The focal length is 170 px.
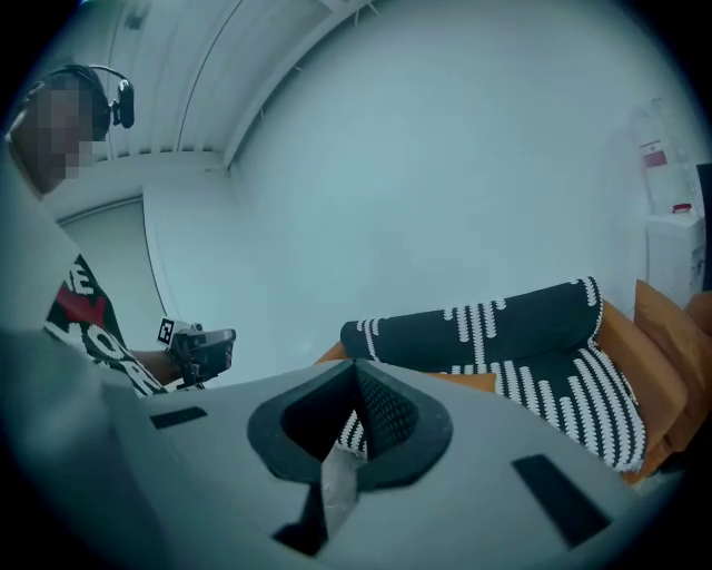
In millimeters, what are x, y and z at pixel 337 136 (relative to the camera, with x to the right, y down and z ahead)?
(-121, -858, 786)

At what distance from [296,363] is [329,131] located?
194.4 cm

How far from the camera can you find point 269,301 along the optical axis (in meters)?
1.527

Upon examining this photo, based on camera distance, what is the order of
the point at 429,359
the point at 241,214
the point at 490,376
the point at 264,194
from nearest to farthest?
the point at 490,376 → the point at 429,359 → the point at 264,194 → the point at 241,214

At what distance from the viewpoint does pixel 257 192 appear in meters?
1.276

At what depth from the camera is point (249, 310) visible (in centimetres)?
137.5

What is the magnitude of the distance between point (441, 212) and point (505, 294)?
0.475 m

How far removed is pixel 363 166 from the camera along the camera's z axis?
2.551 feet

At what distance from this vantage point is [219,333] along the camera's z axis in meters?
0.279

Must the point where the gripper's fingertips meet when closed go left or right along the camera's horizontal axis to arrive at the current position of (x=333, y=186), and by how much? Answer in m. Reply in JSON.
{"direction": "left", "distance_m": 0.142}

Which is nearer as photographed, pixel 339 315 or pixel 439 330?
pixel 439 330

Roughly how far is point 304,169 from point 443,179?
2.839ft

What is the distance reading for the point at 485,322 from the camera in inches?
24.60

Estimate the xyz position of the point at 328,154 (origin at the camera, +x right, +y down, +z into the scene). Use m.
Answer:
(-0.178, -0.776, 0.849)

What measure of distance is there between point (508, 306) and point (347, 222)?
2.964 feet

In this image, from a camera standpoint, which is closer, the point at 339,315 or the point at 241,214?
the point at 339,315

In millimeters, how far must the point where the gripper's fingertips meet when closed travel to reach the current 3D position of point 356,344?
1026

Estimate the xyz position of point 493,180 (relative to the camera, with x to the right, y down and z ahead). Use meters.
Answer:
(0.550, -0.421, 0.510)

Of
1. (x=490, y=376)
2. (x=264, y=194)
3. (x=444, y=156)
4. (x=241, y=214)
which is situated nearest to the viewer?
(x=490, y=376)

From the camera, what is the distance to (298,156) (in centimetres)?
95.6

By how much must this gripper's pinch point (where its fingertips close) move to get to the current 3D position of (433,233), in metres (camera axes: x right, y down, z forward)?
(0.350, -0.287, 0.610)

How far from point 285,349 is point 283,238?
105.0 centimetres

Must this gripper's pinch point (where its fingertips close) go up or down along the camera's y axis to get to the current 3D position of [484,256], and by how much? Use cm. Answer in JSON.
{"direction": "up", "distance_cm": 17.3}

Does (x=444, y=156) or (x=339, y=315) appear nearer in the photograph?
(x=444, y=156)

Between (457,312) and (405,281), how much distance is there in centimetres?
29.9

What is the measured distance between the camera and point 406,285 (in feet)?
2.815

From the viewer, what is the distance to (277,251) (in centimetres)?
132.6
